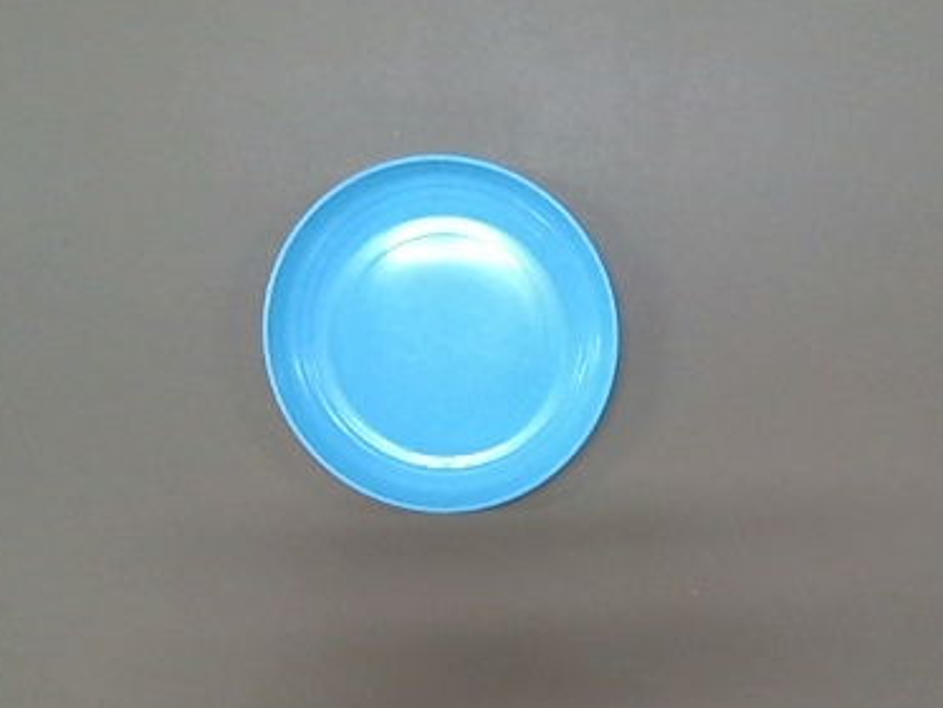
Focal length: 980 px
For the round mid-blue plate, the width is 0.20 meters.
